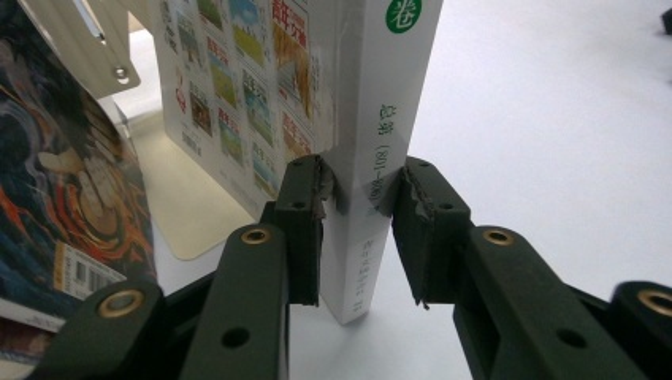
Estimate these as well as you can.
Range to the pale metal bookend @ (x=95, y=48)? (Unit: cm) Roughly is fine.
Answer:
It's about 22 cm away.
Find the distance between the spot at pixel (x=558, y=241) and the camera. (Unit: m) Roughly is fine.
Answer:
Roughly 0.20 m.
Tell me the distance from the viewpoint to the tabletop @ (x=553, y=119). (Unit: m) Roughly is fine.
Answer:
It's about 0.27 m away.
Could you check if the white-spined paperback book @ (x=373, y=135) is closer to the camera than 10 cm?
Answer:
Yes
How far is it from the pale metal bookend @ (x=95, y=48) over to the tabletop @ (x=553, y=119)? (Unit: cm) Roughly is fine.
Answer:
It's about 33 cm.
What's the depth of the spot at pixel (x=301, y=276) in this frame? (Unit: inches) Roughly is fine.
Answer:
Maybe 3 in.
